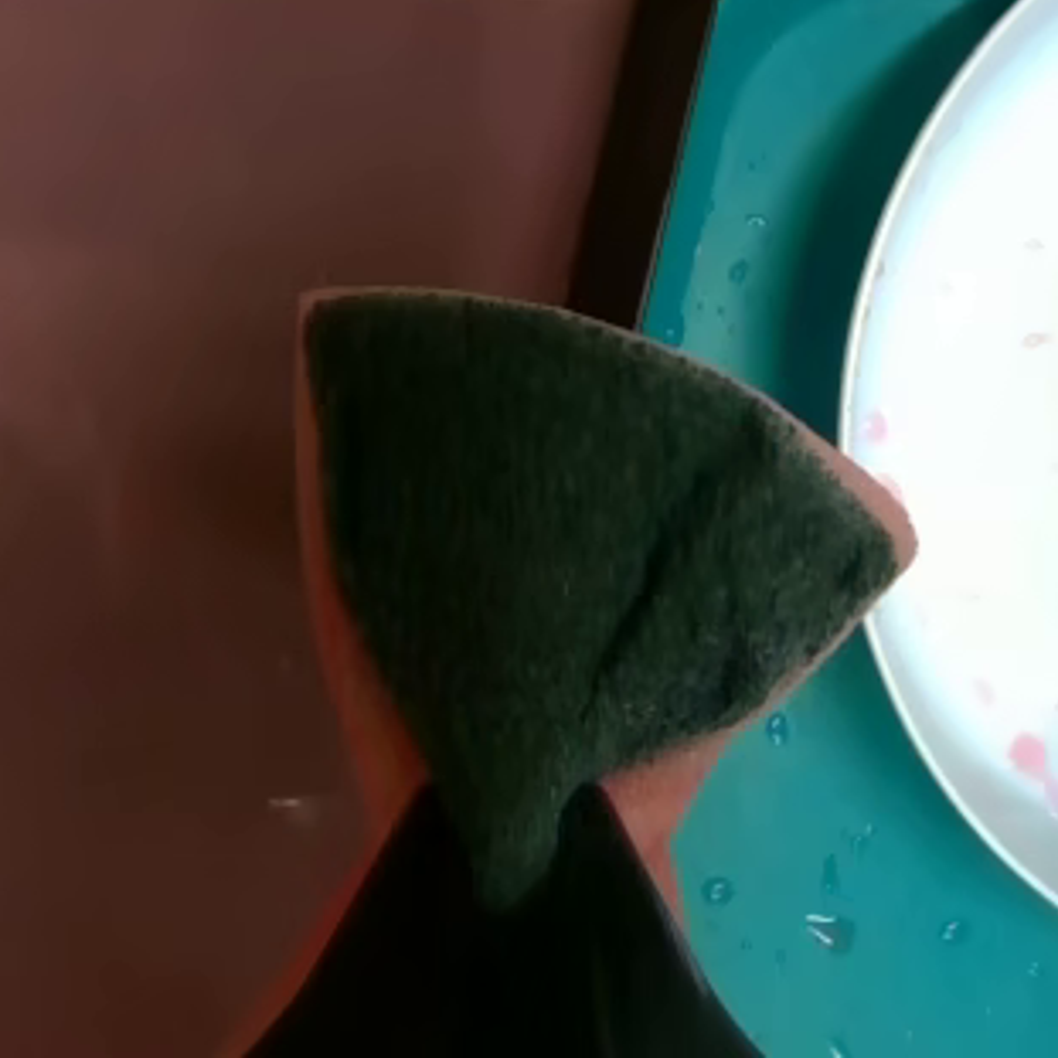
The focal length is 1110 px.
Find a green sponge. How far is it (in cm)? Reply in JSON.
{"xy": [610, 552], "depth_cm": 9.0}
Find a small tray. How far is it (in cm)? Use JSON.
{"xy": [882, 950], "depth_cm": 19.3}
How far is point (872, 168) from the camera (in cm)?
19.6
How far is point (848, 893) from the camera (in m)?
0.193
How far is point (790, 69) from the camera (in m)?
0.195
